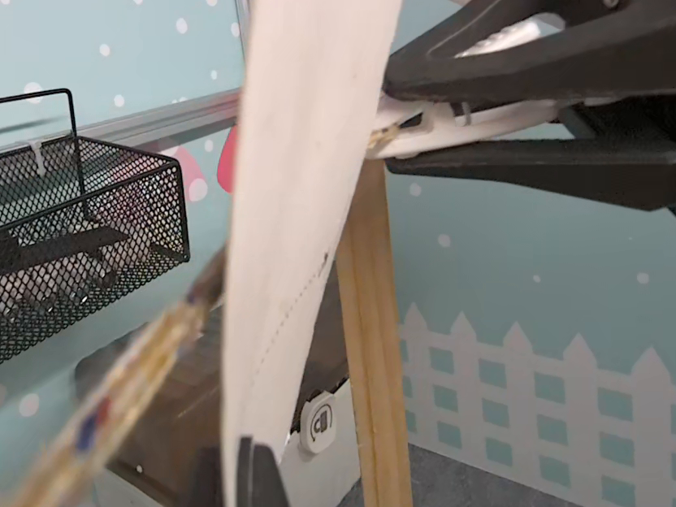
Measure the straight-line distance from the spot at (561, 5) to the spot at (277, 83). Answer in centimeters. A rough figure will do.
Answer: 14 cm
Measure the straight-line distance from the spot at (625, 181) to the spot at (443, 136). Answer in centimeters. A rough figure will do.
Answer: 5 cm
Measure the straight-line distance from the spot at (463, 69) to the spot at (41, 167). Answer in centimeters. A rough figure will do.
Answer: 42 cm
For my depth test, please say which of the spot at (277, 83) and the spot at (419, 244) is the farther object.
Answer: the spot at (419, 244)
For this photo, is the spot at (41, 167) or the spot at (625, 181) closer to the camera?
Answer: the spot at (625, 181)
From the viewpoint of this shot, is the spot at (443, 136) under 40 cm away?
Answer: yes
